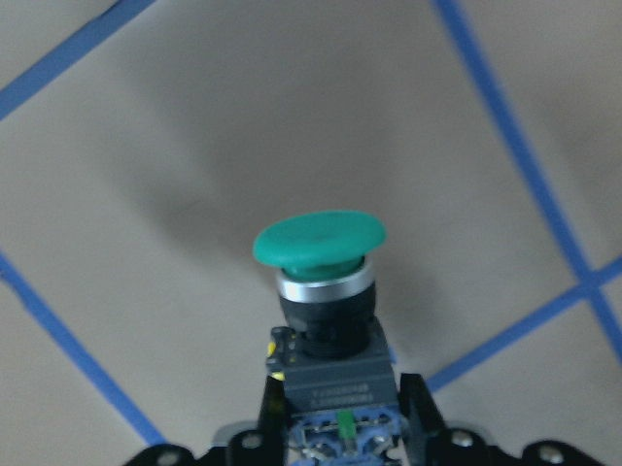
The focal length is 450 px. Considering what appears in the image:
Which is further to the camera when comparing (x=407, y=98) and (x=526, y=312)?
(x=526, y=312)

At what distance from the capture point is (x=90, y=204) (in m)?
0.216

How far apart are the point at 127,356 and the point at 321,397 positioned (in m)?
0.138

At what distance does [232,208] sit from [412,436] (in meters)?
0.132

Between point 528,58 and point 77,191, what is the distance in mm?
223

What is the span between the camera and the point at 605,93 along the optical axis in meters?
0.217

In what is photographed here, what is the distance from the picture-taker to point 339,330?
0.146 m

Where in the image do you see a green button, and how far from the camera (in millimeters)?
(320, 243), 143 millimeters

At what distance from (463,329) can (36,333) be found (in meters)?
0.222

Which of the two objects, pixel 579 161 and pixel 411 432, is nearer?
pixel 411 432

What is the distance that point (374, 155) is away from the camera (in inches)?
8.58

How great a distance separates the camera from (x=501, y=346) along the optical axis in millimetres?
243

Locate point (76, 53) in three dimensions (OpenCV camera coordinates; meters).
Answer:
(-0.107, -0.080, 0.201)

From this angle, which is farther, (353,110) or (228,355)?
(228,355)

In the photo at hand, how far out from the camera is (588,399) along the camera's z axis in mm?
254

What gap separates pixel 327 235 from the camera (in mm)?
147

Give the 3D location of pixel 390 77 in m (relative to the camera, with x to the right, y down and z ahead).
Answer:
(0.035, -0.073, 0.210)

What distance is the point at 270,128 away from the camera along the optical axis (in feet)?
0.698
